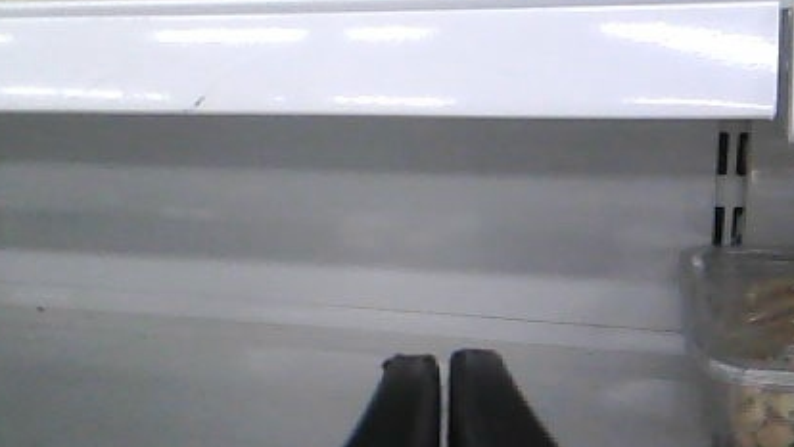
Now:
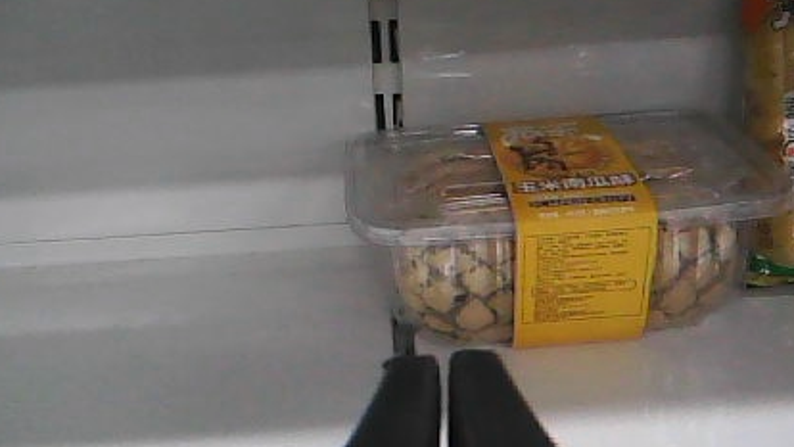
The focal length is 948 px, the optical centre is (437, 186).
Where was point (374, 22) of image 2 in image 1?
[724, 134]
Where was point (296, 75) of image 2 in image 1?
[635, 180]
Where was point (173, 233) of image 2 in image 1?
[496, 316]
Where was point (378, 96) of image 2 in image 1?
[719, 209]
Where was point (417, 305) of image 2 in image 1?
[748, 444]
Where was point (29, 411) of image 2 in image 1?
out of view
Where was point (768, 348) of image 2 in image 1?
out of view
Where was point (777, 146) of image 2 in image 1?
out of view
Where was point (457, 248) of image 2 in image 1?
out of view
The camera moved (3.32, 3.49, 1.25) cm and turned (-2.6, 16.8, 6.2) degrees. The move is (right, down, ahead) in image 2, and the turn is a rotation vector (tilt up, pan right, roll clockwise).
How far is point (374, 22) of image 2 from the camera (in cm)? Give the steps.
Match in image 1: (724, 134)
Lens distortion: small
Without the rotation = (724, 134) rotated by (2.6, -16.8, -6.2) degrees = (430, 79)
Parallax in y = 79 - 22 = 57 px
Pixels from centre = 79 - 186 = -107 px
Depth = (focal length × move down - pixels from centre × move ahead) / parallax = (948 × 3.49 - (-107) × 1.25) / 57 = (3308.52 - (-133.75)) / 57 = 3442.27 / 57 = 60.4 cm
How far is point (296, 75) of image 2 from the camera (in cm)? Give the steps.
Match in image 1: (635, 180)
Lens distortion: small
Without the rotation = (635, 180) rotated by (2.6, -16.8, -6.2) degrees = (350, 131)
Parallax in y = 131 - 75 = 56 px
Pixels from centre = 131 - 186 = -55 px
Depth = (focal length × move down - pixels from centre × move ahead) / parallax = (948 × 3.49 - (-55) × 1.25) / 56 = (3308.52 - (-68.75)) / 56 = 3377.27 / 56 = 60.3 cm
